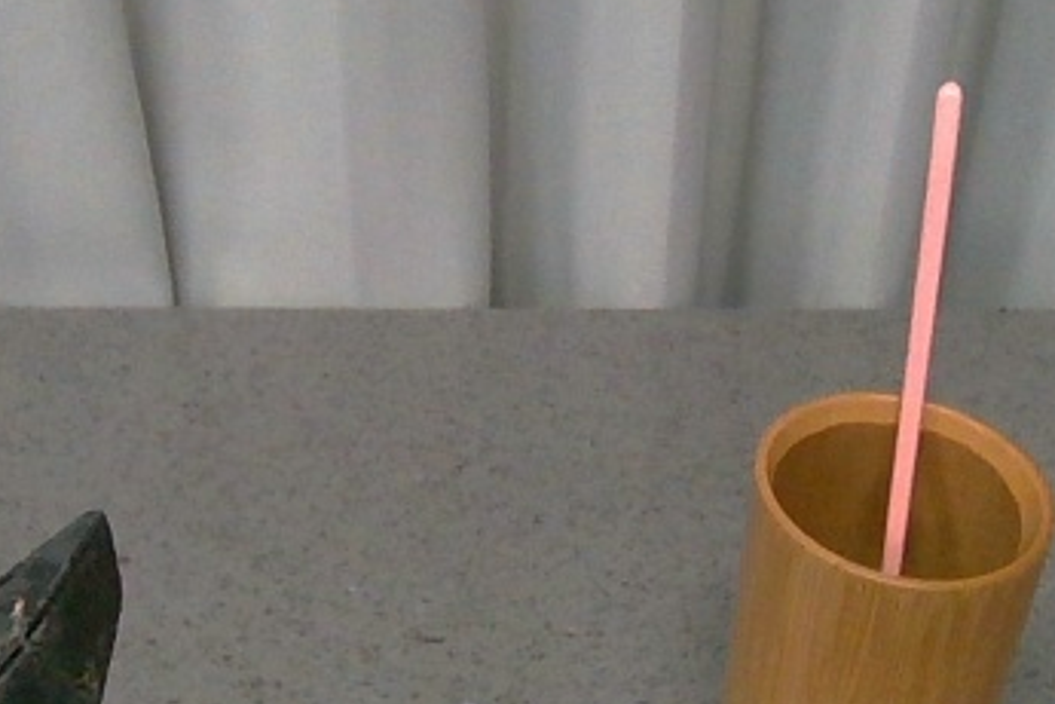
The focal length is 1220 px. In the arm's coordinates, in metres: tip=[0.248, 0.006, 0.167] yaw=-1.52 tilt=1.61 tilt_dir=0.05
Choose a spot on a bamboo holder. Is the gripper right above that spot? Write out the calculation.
Bamboo holder: at (866, 677)
Where the gripper would land: below the image
Gap right in the image ≈ 0.086 m
Gap up in the image ≈ 0.159 m
Image right, in the arm's axes = (cos(yaw), sin(yaw)) = (cos(-1.52), sin(-1.52)) = (0.051, -0.999)
Image up, in the arm's axes = (-sin(yaw), cos(yaw)) = (0.999, 0.051)
Move = gap right × image right + gap up × image up = 0.086 × (0.051, -0.999) + 0.159 × (0.999, 0.051) = (0.163, -0.078) m
Goal = tip + move = (0.248, 0.006) + (0.163, -0.078) = (0.411, -0.072) m
Distance to move = √(0.163² + (-0.078)²) = 0.181 m
Lined up (within 0.02 m)? 0.181 ≥ 0.02, so no
